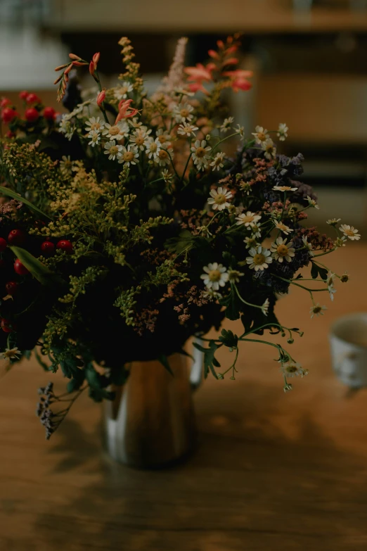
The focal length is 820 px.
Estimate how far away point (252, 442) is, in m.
0.83
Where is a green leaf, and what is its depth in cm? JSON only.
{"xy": [36, 267], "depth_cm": 64.6}
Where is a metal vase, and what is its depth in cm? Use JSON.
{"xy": [153, 413], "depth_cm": 77.7}
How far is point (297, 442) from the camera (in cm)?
82.6
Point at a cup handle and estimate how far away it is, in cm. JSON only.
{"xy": [196, 367], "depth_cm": 85.8}
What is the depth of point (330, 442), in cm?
82.8
